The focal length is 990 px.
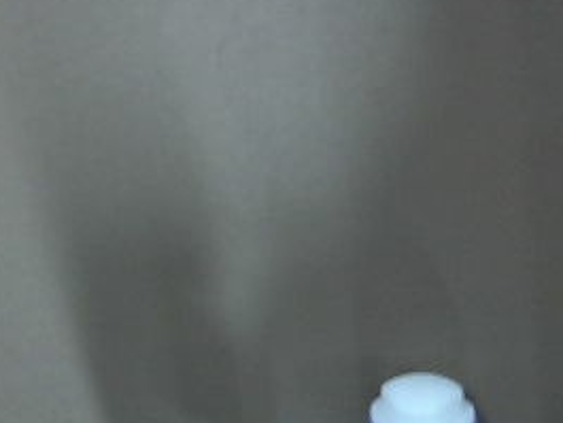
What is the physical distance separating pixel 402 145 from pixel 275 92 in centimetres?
1.9

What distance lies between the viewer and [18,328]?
0.154 meters

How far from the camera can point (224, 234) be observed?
0.144 m

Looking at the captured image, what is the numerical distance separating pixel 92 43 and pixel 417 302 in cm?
5.9

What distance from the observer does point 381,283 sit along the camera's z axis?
143mm

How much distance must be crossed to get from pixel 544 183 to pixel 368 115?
2.6 cm

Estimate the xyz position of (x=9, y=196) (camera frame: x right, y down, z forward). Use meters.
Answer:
(-0.040, -0.002, 0.148)

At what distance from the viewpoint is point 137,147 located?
0.143 m

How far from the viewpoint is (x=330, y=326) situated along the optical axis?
14.6cm

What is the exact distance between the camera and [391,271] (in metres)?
0.142

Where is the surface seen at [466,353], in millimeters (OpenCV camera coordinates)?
(27, 21, 144)

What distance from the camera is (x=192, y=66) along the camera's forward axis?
0.138 m

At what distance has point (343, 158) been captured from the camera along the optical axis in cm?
13.8

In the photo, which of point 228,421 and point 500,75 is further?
point 228,421

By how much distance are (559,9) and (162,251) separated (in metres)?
0.066

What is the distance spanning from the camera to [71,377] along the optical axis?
0.509 feet

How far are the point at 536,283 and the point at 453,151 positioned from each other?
0.023 metres

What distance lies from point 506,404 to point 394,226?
0.032 meters

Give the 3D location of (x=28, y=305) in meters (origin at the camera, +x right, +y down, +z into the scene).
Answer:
(-0.039, 0.014, 0.153)
